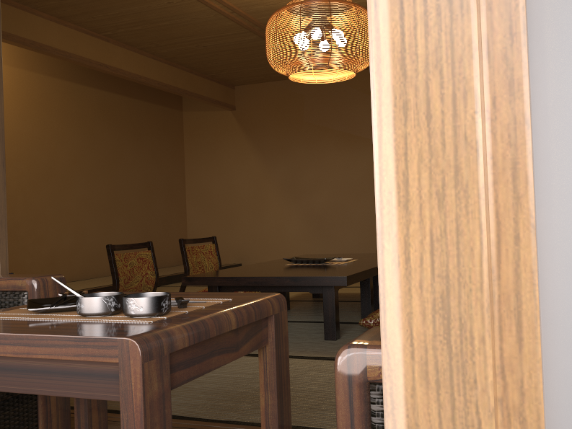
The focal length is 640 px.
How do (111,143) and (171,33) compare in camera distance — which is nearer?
(171,33)

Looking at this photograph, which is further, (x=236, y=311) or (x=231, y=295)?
(x=231, y=295)

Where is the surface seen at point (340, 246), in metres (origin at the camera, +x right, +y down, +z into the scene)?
(0.69, 0.41, 8.13)

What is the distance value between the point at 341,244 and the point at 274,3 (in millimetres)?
3557

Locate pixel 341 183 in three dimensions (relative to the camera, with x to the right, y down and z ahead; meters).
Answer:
(0.71, -0.39, 8.12)

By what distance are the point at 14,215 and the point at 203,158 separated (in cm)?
317

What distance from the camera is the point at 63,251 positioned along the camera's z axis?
22.2ft

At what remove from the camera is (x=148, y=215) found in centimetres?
817

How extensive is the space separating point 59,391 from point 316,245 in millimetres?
7274

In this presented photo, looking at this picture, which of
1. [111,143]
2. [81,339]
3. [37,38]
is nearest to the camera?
[81,339]

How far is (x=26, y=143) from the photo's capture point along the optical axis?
6.36 meters

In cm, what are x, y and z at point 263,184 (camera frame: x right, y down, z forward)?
(-30, -39, 854)

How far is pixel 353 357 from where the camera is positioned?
67cm

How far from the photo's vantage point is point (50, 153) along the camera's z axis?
21.8 feet

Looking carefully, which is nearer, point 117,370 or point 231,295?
point 117,370

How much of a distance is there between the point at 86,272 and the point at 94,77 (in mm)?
2200

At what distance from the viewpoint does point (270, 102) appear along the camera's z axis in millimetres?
8494

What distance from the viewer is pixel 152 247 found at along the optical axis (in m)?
4.62

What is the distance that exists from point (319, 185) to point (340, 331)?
4633 mm

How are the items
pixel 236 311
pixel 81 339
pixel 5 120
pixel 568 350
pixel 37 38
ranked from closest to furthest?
pixel 81 339 → pixel 236 311 → pixel 568 350 → pixel 37 38 → pixel 5 120

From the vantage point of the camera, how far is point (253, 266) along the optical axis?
14.1 feet

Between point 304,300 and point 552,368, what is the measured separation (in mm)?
2129

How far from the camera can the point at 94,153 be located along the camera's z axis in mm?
7272
